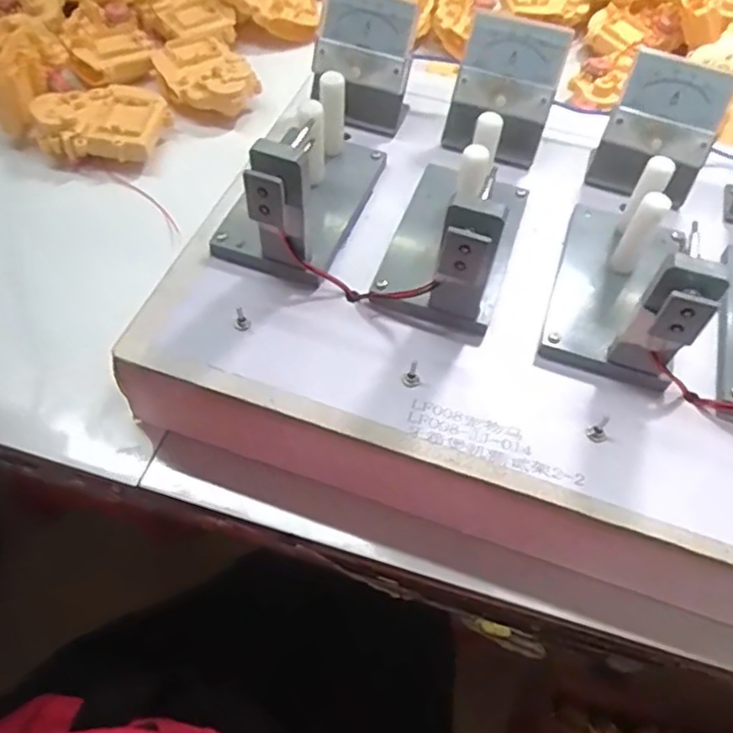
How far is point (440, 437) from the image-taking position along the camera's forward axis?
1.020 ft

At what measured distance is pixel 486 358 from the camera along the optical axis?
33.9 centimetres

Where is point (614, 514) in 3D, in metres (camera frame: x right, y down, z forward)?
(0.115, 0.068, 0.291)

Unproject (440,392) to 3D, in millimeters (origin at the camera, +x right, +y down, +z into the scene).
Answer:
(38, 14, 325)

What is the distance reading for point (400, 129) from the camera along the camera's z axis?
1.429ft

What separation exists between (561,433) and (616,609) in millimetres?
118

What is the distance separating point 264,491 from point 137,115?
0.317m

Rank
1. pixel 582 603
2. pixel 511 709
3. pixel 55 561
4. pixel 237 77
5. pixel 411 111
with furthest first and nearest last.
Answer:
pixel 55 561, pixel 511 709, pixel 237 77, pixel 411 111, pixel 582 603

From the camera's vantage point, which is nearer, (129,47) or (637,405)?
(637,405)

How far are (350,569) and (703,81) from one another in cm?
35.7

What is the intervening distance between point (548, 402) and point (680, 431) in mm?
68

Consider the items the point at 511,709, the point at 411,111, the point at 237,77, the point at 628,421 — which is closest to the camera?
the point at 628,421

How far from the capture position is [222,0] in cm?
57.0

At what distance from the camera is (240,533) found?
0.360 meters

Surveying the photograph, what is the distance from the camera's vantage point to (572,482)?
30.1 cm

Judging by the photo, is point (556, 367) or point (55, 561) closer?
point (556, 367)

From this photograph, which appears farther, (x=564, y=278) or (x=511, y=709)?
(x=511, y=709)

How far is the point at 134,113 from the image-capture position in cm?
49.7

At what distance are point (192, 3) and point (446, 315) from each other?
432mm

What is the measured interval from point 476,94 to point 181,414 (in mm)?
272

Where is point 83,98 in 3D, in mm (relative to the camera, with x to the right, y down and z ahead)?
(-221, -209, 494)

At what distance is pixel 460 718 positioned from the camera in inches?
35.88

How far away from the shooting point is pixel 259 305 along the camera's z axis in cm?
34.9
